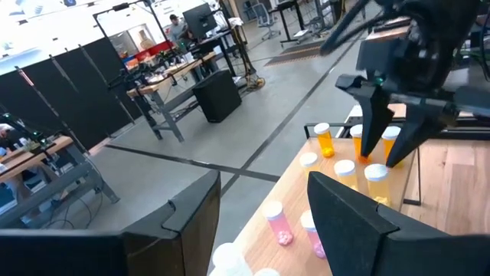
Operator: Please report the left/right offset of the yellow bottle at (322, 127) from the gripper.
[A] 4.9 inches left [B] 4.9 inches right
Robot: [B]
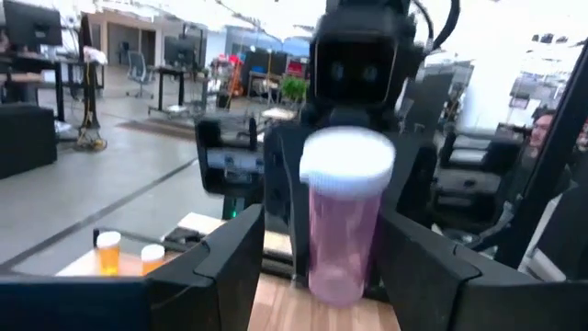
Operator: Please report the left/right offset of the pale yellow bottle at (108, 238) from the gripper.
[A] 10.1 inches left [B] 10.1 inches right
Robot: [A]
